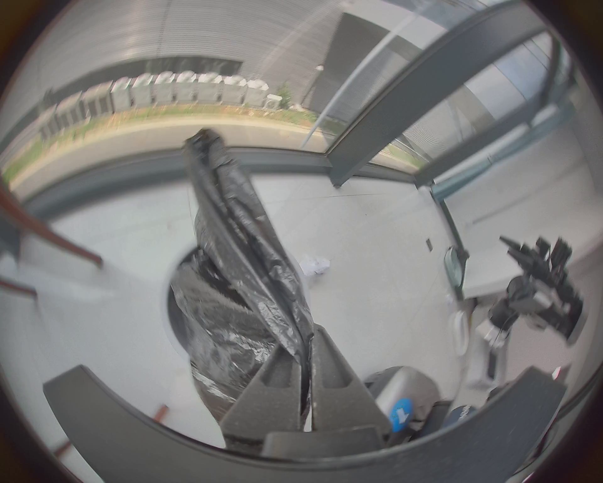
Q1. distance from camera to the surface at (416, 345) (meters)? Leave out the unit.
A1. 0.735

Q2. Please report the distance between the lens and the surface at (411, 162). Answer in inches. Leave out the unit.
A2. 50.1

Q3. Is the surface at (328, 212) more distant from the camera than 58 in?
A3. No.

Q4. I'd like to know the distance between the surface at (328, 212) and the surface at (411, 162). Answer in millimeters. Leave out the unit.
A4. 1251

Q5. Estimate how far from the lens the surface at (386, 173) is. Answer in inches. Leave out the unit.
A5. 44.6

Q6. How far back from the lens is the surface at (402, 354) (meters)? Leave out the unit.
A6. 0.654

